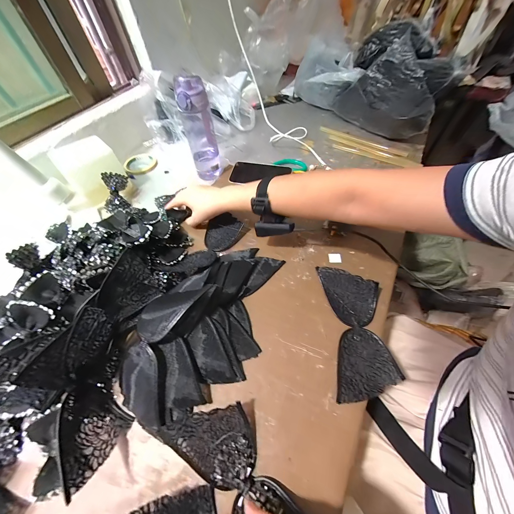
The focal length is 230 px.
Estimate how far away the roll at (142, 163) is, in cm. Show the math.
Edges: (124, 168), (157, 160)
Physical span ≈ 10.0 cm
Apparent span = √((157 - 124)² + (168 - 160)²) = 34 px
Depth = focal length × physical span / apparent span = 230 × 10.0 / 34 = 67.6 cm
